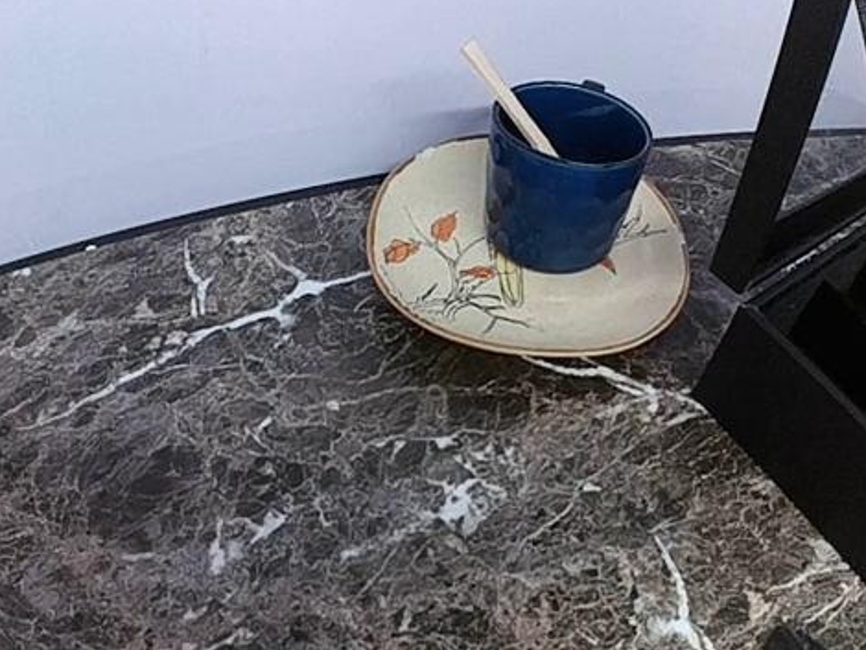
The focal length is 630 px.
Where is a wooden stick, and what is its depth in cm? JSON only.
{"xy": [503, 91], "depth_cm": 33.2}
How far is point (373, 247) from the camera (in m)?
0.353
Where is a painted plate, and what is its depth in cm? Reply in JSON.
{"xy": [459, 280], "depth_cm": 36.7}
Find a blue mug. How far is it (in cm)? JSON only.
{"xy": [562, 177], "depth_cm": 31.1}
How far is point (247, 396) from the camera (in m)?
0.316
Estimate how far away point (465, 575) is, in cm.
27.1
